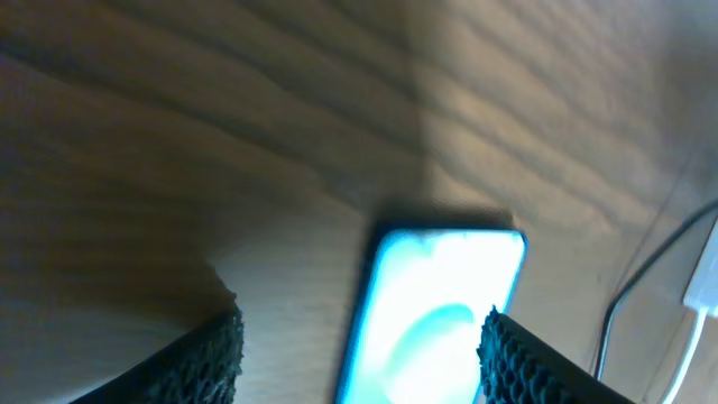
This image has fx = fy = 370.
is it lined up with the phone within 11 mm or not no
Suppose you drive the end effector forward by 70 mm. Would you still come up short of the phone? no
